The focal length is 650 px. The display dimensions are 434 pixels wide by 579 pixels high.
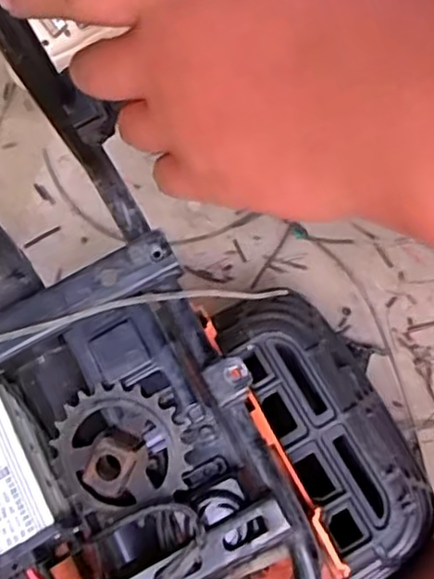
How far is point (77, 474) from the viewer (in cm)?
41.2

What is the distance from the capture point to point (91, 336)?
0.42 m

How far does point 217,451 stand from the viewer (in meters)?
0.43

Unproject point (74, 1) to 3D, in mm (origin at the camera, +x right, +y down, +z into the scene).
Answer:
(-46, -93, 208)

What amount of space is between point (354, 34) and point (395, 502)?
377 millimetres

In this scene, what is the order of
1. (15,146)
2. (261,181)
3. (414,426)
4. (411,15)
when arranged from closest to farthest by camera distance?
(411,15) < (261,181) < (414,426) < (15,146)

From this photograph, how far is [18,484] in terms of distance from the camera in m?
0.40

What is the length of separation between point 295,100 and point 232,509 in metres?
0.29

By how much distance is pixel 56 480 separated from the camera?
420 millimetres

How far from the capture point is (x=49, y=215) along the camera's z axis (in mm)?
730

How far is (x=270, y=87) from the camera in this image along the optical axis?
0.17m

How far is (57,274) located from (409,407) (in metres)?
0.40

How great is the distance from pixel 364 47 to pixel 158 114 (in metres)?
0.07

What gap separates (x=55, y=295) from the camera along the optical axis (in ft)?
1.36

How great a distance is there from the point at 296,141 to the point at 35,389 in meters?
0.33

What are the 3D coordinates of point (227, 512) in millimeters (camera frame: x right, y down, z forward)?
(6, 133, 397)

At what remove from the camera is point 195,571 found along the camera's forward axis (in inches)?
15.10

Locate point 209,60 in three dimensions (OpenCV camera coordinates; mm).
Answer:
(-2, -65, 184)

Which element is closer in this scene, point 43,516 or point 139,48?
point 139,48

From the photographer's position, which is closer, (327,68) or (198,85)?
(327,68)

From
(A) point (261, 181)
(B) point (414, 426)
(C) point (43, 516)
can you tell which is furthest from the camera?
(B) point (414, 426)

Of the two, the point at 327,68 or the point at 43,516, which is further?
the point at 43,516

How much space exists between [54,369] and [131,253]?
0.10m
